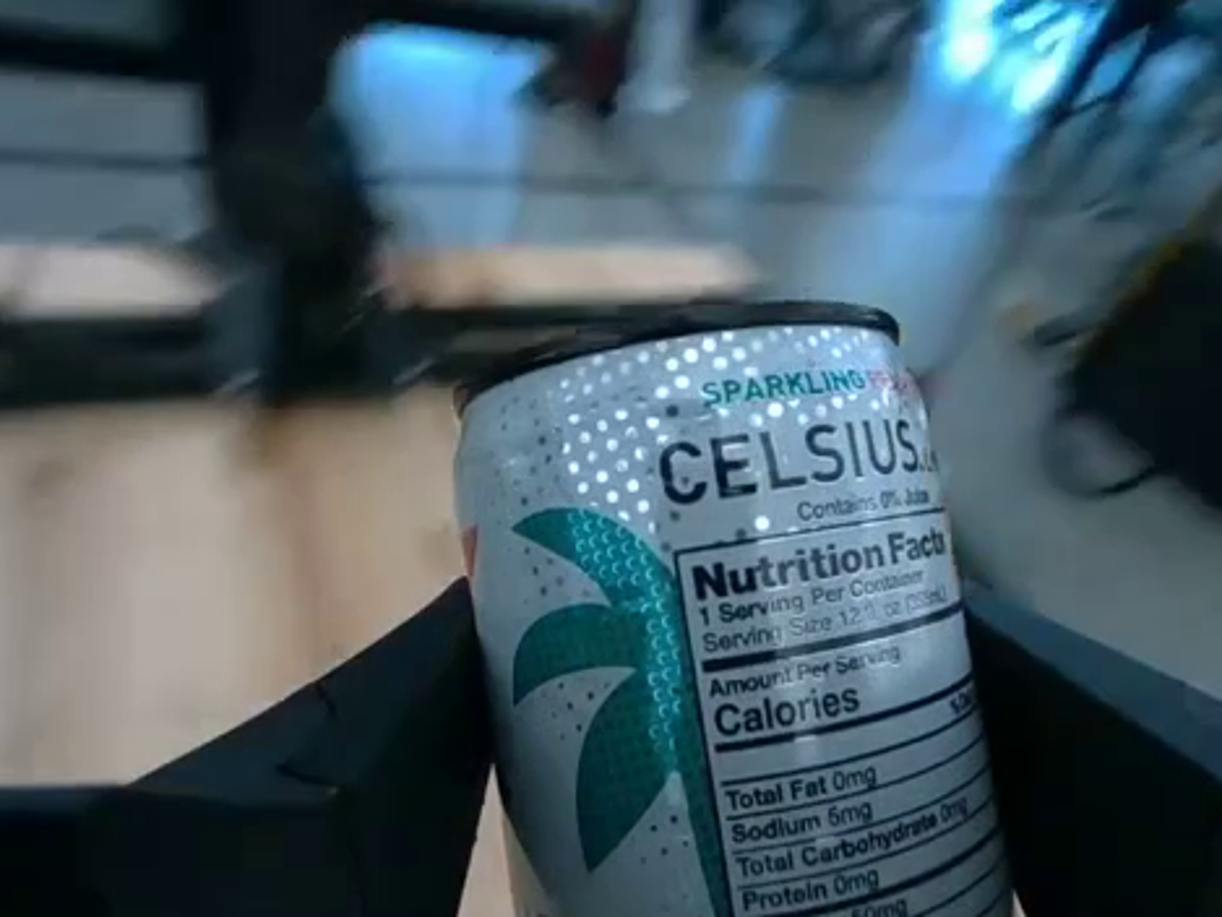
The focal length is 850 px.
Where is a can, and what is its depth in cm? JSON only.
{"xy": [725, 639], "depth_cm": 7.7}
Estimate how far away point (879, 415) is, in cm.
8.7
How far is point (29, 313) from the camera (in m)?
0.51
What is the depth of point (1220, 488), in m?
2.19
